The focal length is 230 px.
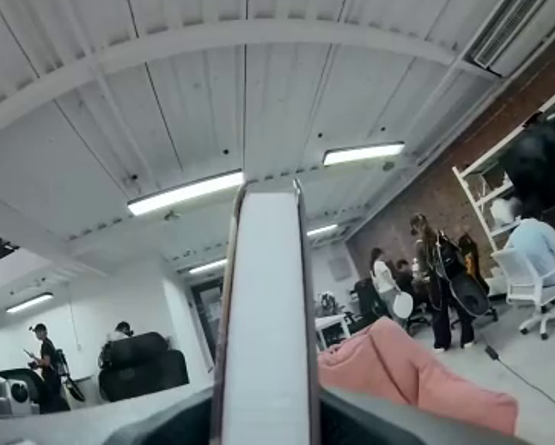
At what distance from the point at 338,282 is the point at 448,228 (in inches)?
109.94

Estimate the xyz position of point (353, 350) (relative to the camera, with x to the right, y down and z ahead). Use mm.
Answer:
(360, 574, 918)

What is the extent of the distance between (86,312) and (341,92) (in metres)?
5.387

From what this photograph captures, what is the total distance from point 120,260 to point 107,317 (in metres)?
1.117

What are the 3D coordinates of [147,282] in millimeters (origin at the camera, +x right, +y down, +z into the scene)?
(-2440, 1038, 3838)

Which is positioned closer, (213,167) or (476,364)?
(476,364)

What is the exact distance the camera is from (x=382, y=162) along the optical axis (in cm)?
360.9

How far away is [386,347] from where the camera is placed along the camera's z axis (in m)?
0.900

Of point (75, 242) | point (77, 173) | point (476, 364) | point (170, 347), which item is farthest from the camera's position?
point (170, 347)

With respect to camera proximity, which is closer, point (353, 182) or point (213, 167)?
point (213, 167)

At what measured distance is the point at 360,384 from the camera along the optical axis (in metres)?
0.809

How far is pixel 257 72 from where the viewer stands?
1.984 m

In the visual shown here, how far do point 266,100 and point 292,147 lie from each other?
899mm

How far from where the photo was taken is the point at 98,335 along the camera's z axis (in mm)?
3198

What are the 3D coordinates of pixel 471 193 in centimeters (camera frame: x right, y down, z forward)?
(268.7, -52.4, 275.0)

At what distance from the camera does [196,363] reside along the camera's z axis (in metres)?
3.758

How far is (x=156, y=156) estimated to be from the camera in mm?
2362

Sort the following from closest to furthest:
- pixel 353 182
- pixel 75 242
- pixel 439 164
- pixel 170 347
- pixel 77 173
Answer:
pixel 77 173 → pixel 75 242 → pixel 170 347 → pixel 439 164 → pixel 353 182

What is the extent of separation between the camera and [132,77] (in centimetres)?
155.4

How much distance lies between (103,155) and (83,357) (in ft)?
12.156

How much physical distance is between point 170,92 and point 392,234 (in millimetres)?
5495

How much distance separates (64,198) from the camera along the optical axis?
84.49 inches

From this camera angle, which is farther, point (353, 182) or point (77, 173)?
point (353, 182)
